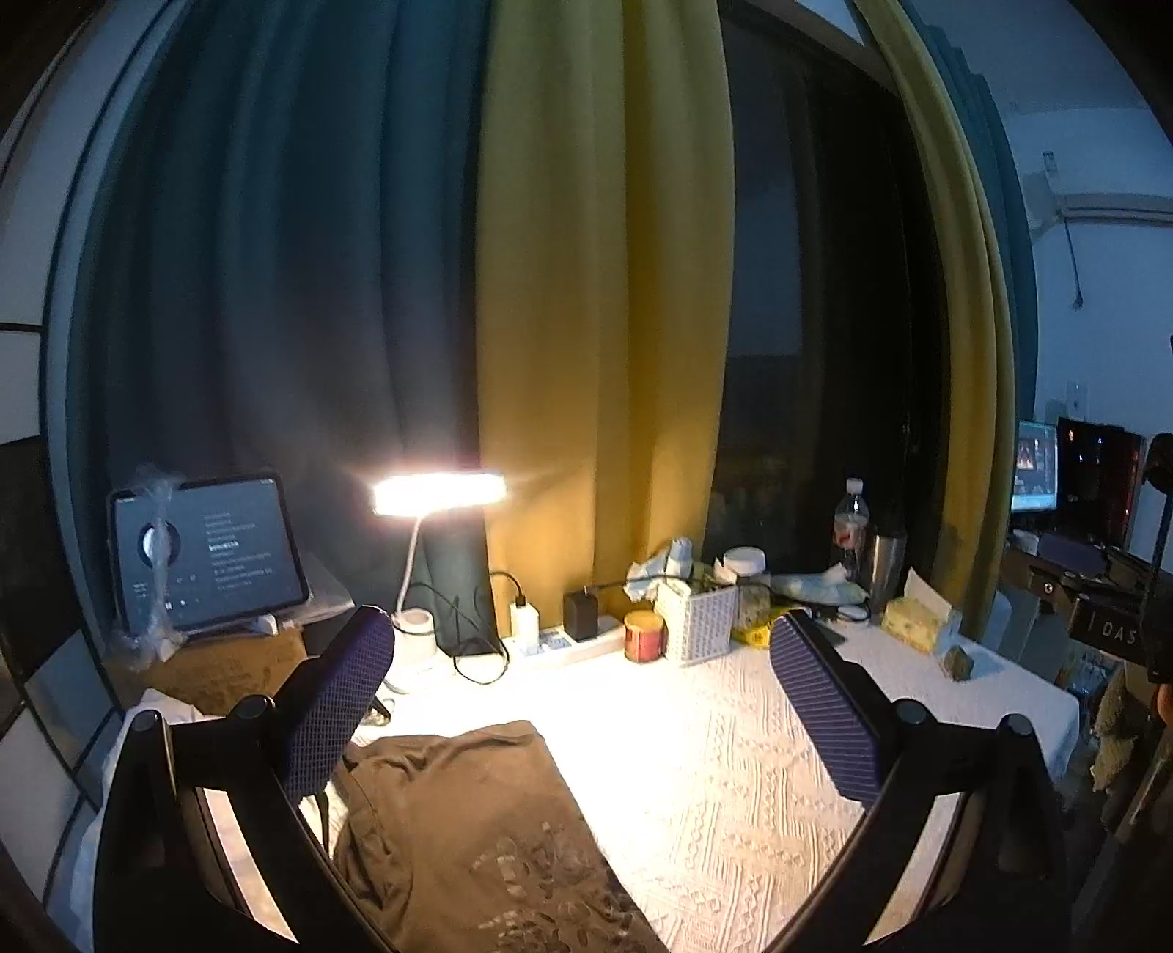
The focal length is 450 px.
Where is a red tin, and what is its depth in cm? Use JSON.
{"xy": [644, 636], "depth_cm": 61.1}
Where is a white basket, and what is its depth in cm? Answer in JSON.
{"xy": [697, 624], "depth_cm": 59.7}
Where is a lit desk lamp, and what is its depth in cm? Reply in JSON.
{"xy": [438, 495], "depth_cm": 44.4}
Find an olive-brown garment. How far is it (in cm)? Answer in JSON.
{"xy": [477, 829], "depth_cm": 30.6}
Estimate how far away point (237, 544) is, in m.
0.399
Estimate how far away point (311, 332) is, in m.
0.434
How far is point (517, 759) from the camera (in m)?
0.394
